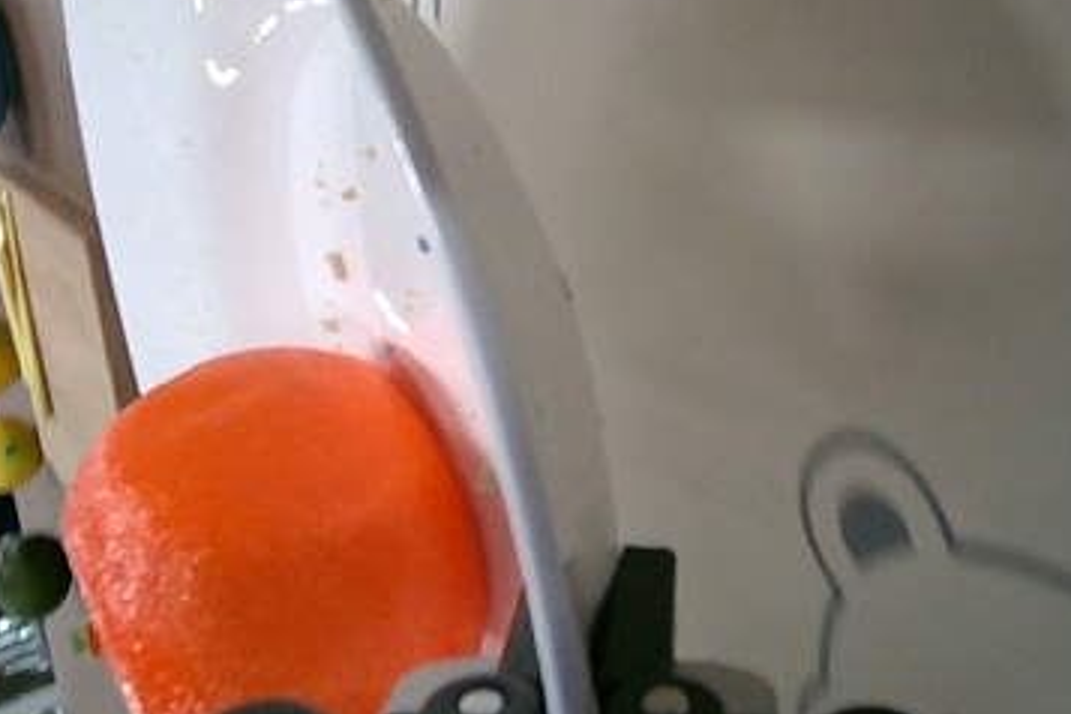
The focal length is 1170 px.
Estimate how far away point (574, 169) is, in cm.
23.5
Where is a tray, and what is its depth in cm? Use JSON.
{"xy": [1069, 70], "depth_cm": 14.5}
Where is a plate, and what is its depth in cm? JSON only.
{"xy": [292, 133], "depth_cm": 22.1}
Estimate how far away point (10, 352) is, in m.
0.95
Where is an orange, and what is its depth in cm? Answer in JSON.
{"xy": [271, 541], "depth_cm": 17.2}
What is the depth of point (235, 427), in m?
0.18
